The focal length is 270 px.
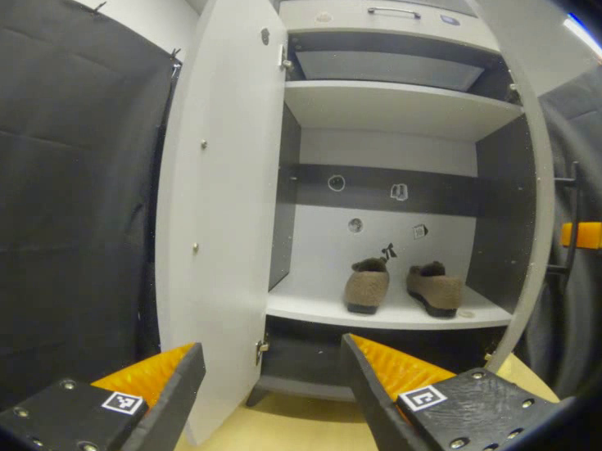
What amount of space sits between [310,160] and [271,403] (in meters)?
0.74

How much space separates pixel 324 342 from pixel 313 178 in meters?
0.51

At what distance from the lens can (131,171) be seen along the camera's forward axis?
0.88 meters

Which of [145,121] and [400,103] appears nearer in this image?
[400,103]

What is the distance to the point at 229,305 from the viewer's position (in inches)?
11.72

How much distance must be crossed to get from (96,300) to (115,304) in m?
0.10

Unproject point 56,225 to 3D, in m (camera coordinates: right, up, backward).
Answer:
(-0.760, -0.013, -0.558)

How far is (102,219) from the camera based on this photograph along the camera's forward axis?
752 millimetres

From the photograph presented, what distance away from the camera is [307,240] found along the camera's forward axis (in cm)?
73.5

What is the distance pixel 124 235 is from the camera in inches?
33.78

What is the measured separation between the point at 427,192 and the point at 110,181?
107.1 centimetres

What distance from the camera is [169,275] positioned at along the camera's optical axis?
0.596 ft

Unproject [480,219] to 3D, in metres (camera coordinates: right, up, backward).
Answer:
(0.486, 0.010, -0.584)

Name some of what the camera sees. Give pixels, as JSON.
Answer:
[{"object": "top drawer", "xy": [385, 15]}]

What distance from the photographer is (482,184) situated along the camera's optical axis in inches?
22.90

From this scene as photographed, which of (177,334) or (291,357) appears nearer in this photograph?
(177,334)

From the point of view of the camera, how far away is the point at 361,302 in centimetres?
42.8
